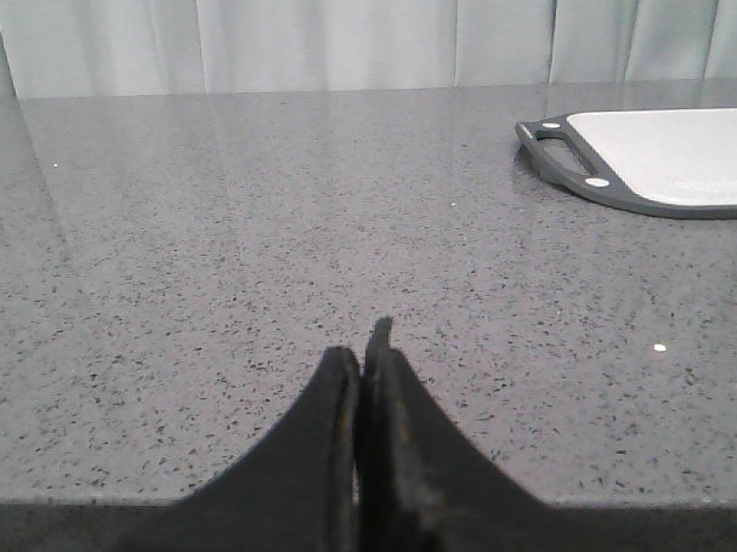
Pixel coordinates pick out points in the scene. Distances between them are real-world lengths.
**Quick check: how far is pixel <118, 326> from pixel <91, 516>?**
4.2 inches

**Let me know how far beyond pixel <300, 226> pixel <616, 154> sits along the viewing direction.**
3.1 inches

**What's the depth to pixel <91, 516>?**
7.7 inches

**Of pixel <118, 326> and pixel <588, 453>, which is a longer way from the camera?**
pixel <118, 326>

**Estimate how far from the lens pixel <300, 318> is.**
11.2 inches

